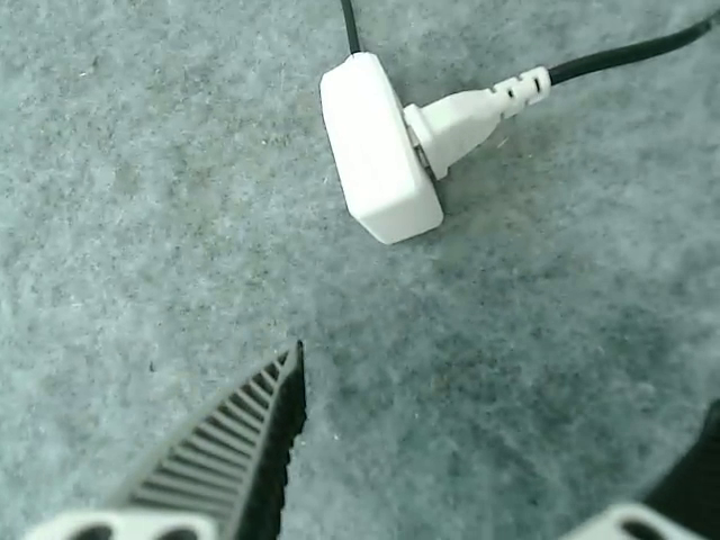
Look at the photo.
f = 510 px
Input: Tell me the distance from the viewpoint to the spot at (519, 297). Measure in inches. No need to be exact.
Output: 6 inches.
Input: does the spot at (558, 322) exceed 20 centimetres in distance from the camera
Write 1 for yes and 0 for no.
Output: 0
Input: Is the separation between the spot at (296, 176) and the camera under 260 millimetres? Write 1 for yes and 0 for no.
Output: 1
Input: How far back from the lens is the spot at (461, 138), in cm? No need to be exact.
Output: 14 centimetres.
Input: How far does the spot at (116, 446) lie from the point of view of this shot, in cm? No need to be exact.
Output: 17 centimetres.
